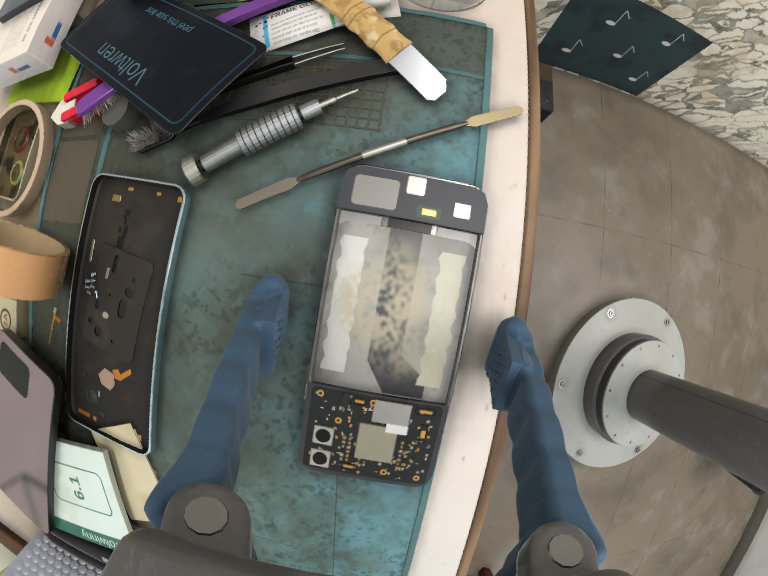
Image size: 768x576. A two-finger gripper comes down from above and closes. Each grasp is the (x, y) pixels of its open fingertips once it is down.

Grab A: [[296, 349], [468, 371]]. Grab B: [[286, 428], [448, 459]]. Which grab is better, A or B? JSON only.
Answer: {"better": "A", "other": "off_balance"}

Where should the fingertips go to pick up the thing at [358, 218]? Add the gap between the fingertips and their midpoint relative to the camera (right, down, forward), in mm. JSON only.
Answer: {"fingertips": [[300, 320], [473, 349]], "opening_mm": 90, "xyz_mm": [2, 24, 186]}

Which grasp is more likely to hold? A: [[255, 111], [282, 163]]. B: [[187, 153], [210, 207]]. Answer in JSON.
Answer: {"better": "A", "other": "blocked"}

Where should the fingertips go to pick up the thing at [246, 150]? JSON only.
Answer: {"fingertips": [[262, 107], [283, 163]]}

